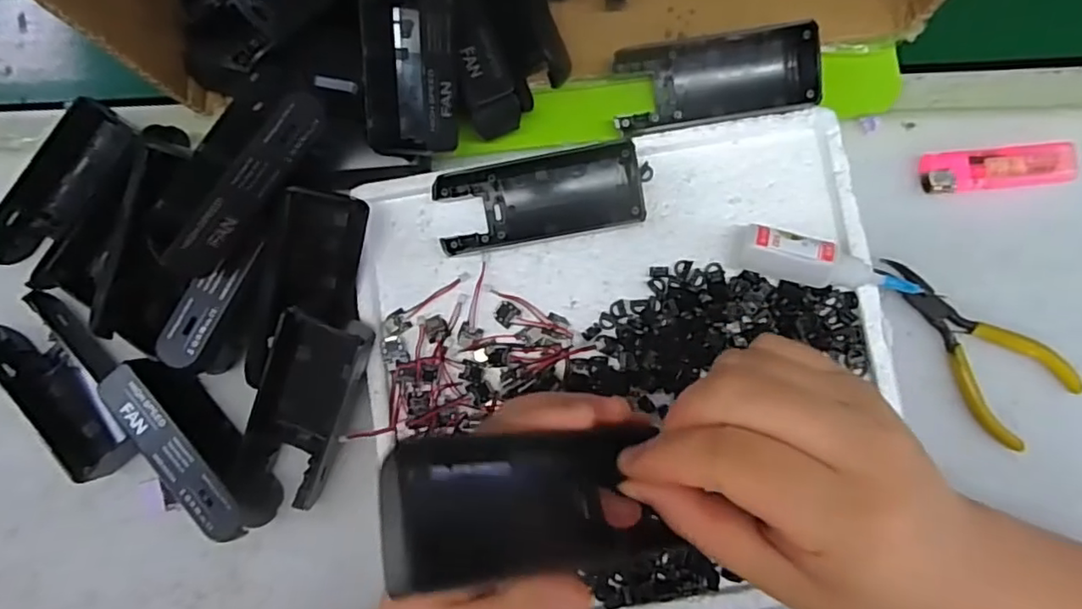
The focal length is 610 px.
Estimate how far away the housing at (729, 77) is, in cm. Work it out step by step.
Edges: (613, 72), (819, 40)
True size ≈ 11.4 cm
Size in pixels = √((819 - 613)² + (72 - 40)²) = 208 px
Depth = focal length × true size / size in pixels = 610 × 11.4 / 208 = 33.4 cm
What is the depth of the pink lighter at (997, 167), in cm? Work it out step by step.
Edges: (918, 175), (1077, 160)
True size ≈ 8.9 cm
Size in pixels = √((1077 - 918)² + (175 - 160)²) = 160 px
Depth = focal length × true size / size in pixels = 610 × 8.9 / 160 = 33.9 cm
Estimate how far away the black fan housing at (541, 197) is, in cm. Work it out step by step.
Edges: (432, 197), (638, 160)
True size ≈ 11.5 cm
Size in pixels = √((638 - 432)² + (197 - 160)²) = 209 px
Depth = focal length × true size / size in pixels = 610 × 11.5 / 209 = 33.6 cm
